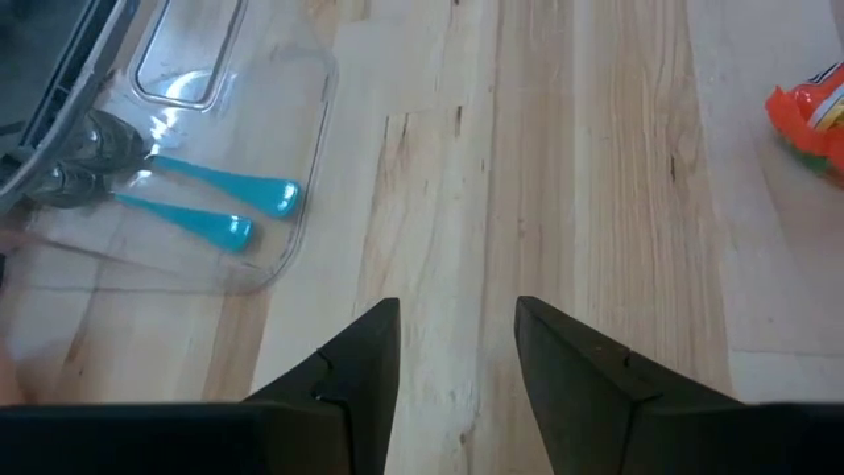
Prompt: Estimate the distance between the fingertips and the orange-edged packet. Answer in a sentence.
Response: Measured at the fingertips, my distance to the orange-edged packet is 4.8 inches.

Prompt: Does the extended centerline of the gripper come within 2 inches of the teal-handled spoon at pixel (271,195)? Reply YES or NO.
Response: NO.

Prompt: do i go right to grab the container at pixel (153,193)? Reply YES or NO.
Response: NO.

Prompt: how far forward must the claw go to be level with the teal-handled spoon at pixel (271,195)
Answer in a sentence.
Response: The approach depth from the fingertips to the teal-handled spoon at pixel (271,195) is about 4.2 inches.

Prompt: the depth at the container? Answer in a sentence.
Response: The container has a depth from the camera of 9.9 inches.

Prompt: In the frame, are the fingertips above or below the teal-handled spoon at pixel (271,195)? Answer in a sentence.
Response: In the frame, the fingertips are below the teal-handled spoon at pixel (271,195).

